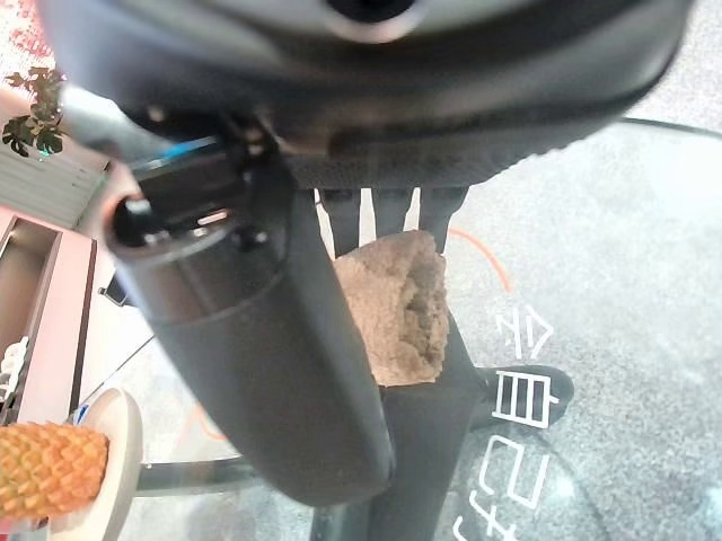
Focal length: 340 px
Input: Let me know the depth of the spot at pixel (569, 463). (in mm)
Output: I'd say 147 millimeters.
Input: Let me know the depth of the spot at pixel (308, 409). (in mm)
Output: I'd say 70 millimeters.
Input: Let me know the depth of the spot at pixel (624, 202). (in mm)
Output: I'd say 159 millimeters.
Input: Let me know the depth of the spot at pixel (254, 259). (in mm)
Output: I'd say 51 millimeters.
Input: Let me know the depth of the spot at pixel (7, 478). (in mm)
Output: I'd say 295 millimeters.
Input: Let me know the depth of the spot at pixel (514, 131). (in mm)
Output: I'd say 51 millimeters.
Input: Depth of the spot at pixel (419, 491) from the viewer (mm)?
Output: It's about 176 millimeters away.
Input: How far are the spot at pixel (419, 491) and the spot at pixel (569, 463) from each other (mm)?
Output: About 73 millimeters, straight-line.
